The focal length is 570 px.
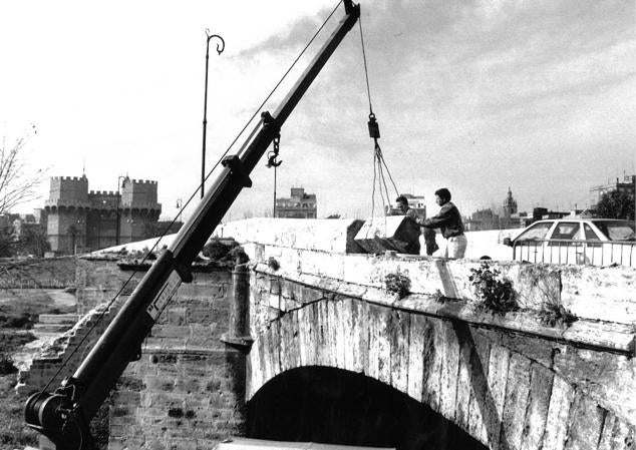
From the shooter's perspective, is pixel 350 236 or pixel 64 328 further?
pixel 64 328

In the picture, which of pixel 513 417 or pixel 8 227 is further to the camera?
pixel 8 227

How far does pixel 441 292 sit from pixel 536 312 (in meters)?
0.91

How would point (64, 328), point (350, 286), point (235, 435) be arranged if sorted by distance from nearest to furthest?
point (350, 286)
point (235, 435)
point (64, 328)

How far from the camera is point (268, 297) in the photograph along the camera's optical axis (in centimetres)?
755

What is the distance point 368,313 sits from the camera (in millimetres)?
4992

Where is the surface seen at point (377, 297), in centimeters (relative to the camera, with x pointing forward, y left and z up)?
(481, -50, -61)

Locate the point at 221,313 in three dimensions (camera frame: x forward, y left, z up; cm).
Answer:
(870, 147, -134)

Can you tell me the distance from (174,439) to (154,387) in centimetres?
83

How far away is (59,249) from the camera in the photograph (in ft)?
206

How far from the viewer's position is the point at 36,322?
26172 millimetres

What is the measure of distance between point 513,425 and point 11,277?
18.3 m

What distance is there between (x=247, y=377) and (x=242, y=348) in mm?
459

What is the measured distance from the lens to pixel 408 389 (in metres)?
4.37

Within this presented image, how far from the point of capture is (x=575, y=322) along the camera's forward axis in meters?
3.05

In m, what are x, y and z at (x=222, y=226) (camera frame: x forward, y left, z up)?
(12.08, 2.02, -0.02)

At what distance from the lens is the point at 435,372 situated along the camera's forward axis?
13.4 ft

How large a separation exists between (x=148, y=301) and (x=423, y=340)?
7.76ft

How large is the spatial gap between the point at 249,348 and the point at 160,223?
4446 centimetres

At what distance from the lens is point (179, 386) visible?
8.76 meters

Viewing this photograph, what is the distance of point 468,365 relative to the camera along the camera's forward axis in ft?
12.2

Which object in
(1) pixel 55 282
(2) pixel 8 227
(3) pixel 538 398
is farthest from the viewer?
(1) pixel 55 282
